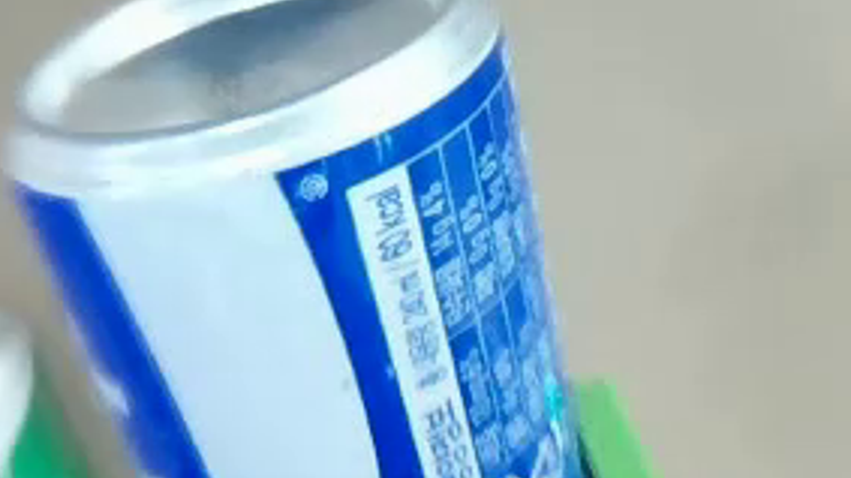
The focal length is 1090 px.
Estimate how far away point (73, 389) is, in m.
0.30
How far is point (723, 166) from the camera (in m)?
0.34
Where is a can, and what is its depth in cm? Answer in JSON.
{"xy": [269, 160], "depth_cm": 8.8}
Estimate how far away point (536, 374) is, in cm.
10.5
